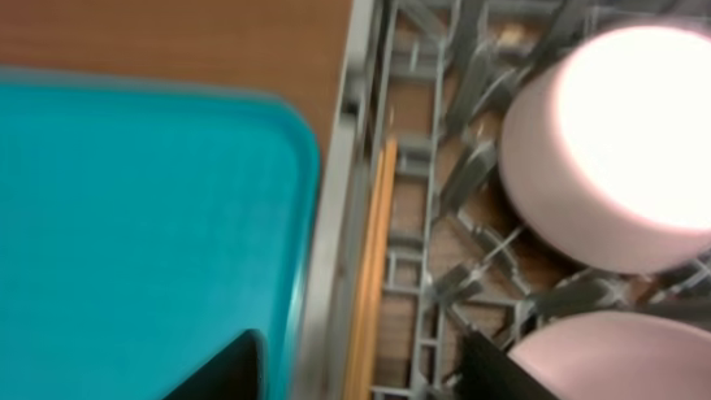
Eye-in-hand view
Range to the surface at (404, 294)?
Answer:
23.7 centimeters
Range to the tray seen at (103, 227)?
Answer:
26.7 centimeters
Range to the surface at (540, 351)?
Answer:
15.3 centimeters
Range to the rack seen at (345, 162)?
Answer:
16.6 centimeters
